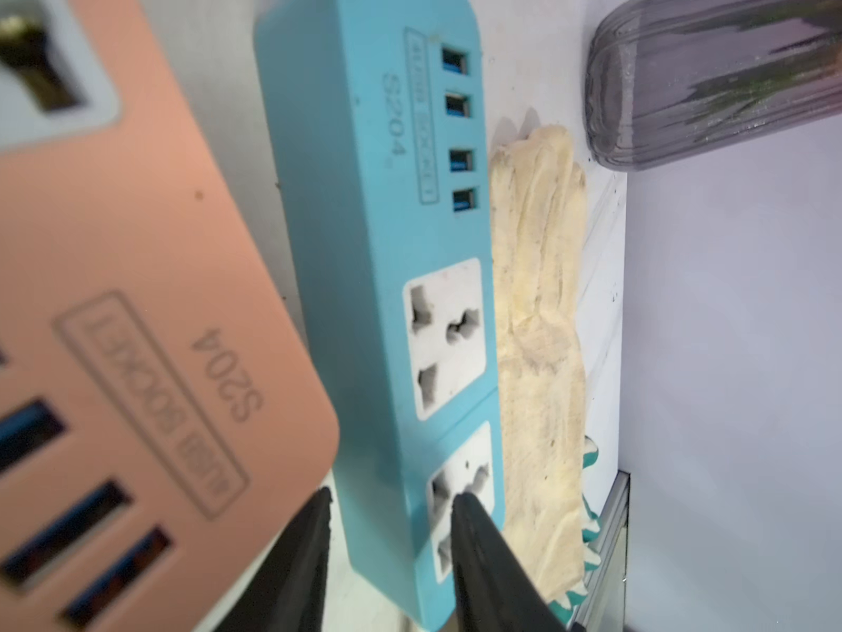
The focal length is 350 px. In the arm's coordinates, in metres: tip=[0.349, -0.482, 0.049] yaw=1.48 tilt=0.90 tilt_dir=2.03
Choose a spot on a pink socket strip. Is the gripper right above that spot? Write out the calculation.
Pink socket strip: pixel (64, 275)
Going straight down, the gripper lands at: (397, 511)
Error right in the image ≈ -0.063 m
Error up in the image ≈ 0.057 m
Image right, in the arm's axes = (cos(yaw), sin(yaw)) = (cos(1.48), sin(1.48)) = (0.091, 0.996)
Image up, in the arm's axes = (-sin(yaw), cos(yaw)) = (-0.996, 0.091)
Move = error right × image right + error up × image up = -0.063 × (0.091, 0.996) + 0.057 × (-0.996, 0.091) = (-0.063, -0.058) m
Target = tip + move = (0.349, -0.482) + (-0.063, -0.058) = (0.286, -0.540) m
Length of the move = √((-0.063)² + (-0.058)²) = 0.086 m
Lined up (within 0.02 m)? 0.086 ≥ 0.02, so no
